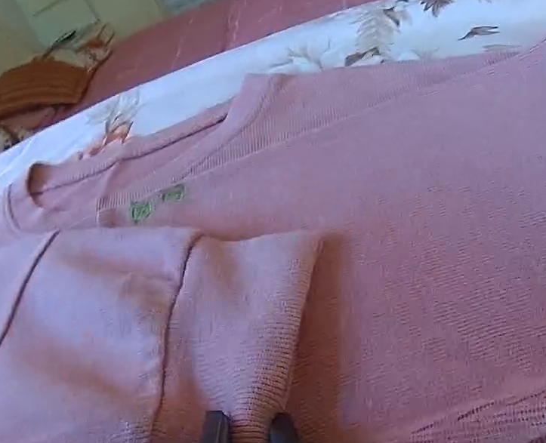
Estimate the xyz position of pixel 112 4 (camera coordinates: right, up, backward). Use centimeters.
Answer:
(-67.6, 95.6, -225.8)

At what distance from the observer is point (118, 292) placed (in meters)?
0.186

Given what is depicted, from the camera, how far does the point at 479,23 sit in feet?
0.972

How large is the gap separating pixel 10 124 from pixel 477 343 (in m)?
1.581

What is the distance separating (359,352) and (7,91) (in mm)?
1711

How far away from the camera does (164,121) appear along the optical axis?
352 millimetres

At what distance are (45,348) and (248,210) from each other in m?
0.100

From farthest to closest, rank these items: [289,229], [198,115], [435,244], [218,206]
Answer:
[198,115] > [218,206] > [289,229] > [435,244]

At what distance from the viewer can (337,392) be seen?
0.149 m

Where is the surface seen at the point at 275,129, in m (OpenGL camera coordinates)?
(0.001, 0.046, -0.281)

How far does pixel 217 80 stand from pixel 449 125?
7.19 inches

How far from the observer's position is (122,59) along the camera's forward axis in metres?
1.738

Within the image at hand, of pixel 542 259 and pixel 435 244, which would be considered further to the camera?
pixel 435 244

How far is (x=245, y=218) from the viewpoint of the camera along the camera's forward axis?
0.771 ft

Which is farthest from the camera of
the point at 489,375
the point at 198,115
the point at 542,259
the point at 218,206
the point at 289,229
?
the point at 198,115

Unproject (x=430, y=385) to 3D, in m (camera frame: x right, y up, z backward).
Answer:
(0.043, -0.043, -0.144)

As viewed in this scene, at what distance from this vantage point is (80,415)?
0.504 feet

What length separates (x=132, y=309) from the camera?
0.176 m

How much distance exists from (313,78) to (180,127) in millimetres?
84

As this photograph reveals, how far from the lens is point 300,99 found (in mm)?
293

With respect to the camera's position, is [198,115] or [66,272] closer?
[66,272]

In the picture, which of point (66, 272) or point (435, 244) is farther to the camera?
point (66, 272)

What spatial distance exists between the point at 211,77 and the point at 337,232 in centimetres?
20.6
